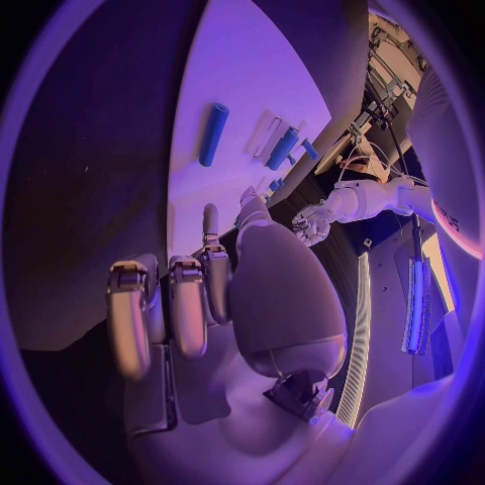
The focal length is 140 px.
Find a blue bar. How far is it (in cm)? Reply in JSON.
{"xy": [213, 134], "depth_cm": 10.0}
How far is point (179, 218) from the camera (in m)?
0.191
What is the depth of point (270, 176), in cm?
30.5
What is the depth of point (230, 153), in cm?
15.7
